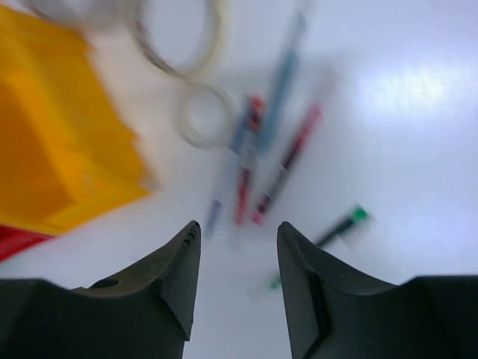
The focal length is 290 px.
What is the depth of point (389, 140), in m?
0.22
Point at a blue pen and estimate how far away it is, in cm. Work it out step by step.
Pixel: (286, 72)
Edges: (276, 71), (294, 78)
Apparent size = sqrt((294 - 276)^2 + (78 - 71)^2) = 19 px
Real size: about 1.5 cm
Distance = focal length * real size / apparent size = 290 * 1.5 / 19 = 22.9 cm
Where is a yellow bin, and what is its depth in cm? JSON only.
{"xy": [58, 100], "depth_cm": 21.3}
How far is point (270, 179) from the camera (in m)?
0.26
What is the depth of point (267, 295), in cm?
29.0
